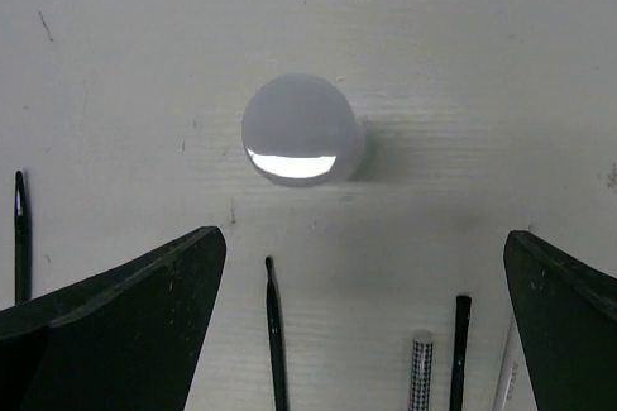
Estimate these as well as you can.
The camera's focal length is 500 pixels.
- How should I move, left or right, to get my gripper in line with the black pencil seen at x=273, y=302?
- Left.
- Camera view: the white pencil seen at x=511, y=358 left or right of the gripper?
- Right.
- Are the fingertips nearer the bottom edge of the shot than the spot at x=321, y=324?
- No.
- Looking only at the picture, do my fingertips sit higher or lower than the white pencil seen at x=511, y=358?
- Higher.
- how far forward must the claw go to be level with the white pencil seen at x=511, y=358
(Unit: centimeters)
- Around 0.6 centimeters.
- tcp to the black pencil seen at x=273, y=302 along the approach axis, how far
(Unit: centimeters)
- Around 2.6 centimeters.
